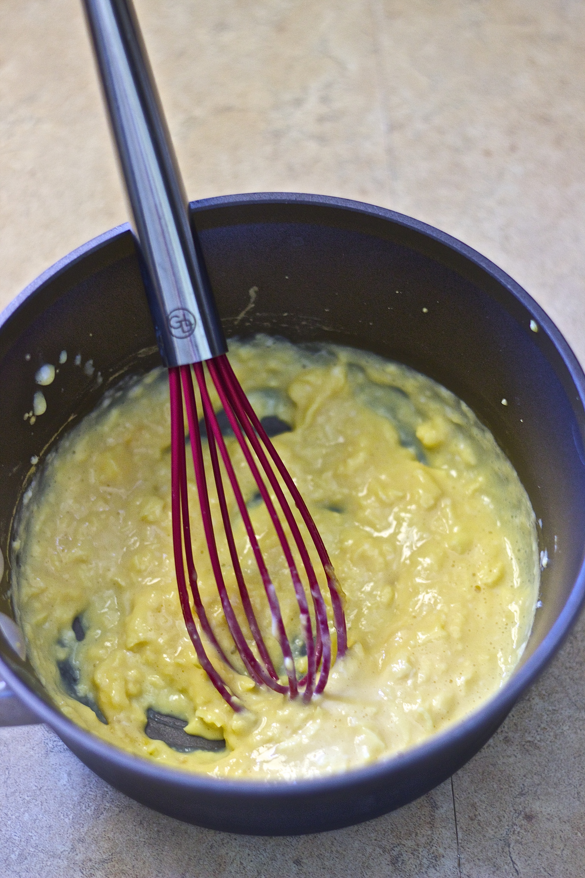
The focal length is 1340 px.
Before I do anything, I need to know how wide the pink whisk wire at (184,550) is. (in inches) roughly 1.7 inches
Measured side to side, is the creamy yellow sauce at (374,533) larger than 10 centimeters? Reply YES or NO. YES
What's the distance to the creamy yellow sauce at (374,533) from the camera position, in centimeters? The creamy yellow sauce at (374,533) sits about 46.1 centimeters away.
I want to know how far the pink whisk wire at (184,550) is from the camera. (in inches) 17.9 inches.
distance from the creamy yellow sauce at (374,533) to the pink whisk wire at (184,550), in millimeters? They're about 65 millimeters apart.
